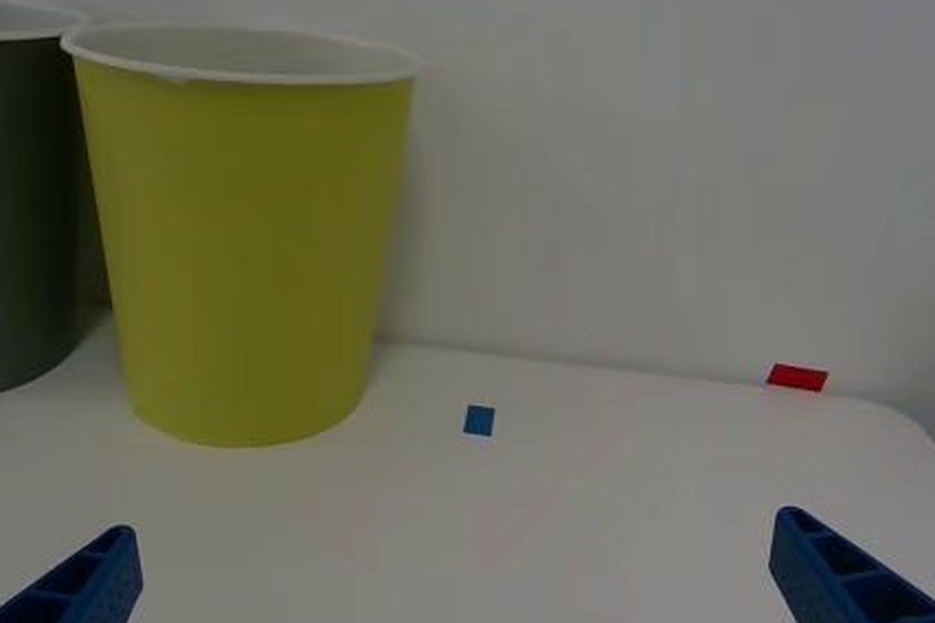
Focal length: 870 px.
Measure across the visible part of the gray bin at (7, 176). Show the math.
Physical size ≈ 27.5 cm
Opposite edges: (7, 3), (7, 389)
Size in the image = 389 - 3 = 386 px
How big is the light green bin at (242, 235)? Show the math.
Physical size ≈ 27.9 cm
Opposite edges: (228, 447), (241, 30)
Size in the image = sqrt((241 - 228)^2 + (447 - 30)^2) = 417 px
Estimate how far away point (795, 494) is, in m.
0.512
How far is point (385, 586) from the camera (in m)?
0.421
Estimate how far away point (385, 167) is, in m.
0.490
